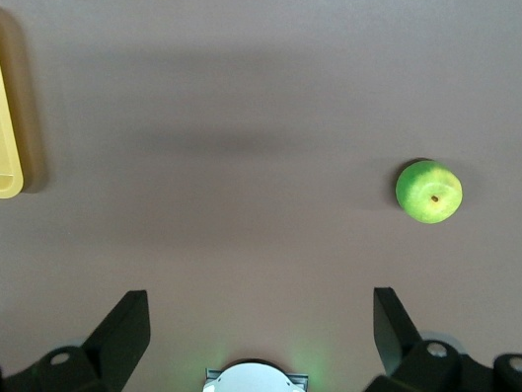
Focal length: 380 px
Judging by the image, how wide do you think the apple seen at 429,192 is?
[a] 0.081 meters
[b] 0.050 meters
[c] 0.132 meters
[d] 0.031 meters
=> a
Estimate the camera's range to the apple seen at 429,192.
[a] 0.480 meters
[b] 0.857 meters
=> a
